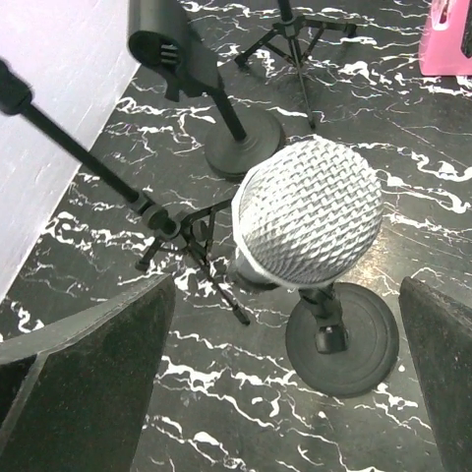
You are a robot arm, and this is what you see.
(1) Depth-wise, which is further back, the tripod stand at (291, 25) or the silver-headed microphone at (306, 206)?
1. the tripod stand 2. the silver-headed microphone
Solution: 1
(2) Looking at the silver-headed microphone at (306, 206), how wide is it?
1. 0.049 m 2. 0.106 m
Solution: 1
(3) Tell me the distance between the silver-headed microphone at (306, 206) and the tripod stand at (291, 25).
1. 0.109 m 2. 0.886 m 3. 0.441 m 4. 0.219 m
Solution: 3
